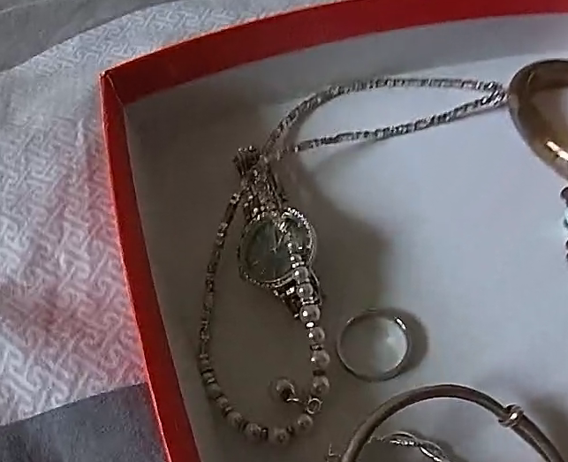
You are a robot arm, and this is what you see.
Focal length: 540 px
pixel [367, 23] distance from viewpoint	0.181 m.
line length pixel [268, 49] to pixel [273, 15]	0.012 m.
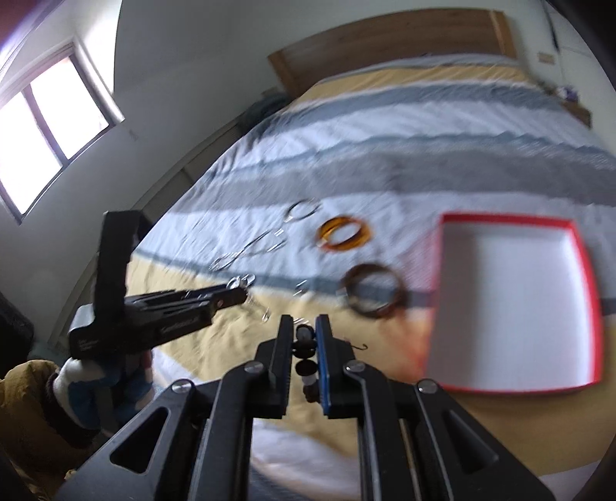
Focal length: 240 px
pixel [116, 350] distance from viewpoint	0.115 m.
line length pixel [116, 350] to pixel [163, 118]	1.740 m.
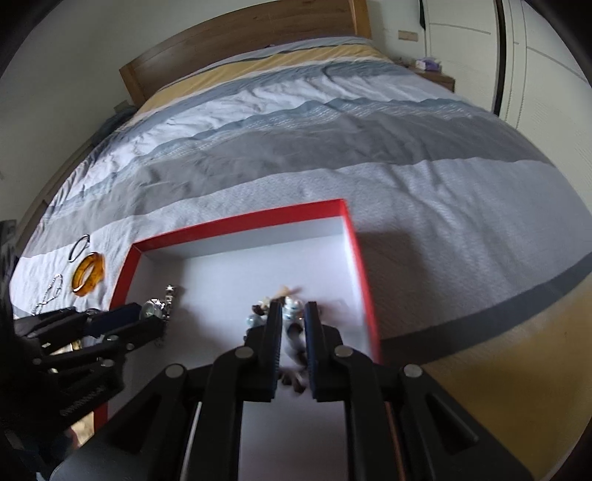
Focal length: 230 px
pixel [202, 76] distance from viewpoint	0.920 m.
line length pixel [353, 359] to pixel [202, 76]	1.415 m.
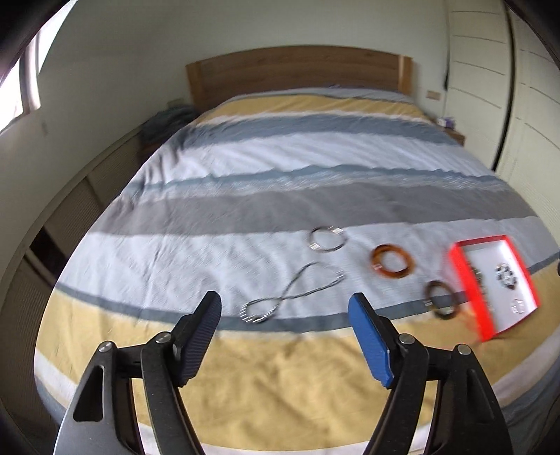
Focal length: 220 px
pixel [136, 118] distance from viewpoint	1.239 m.
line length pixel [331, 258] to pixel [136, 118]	1.852 m.
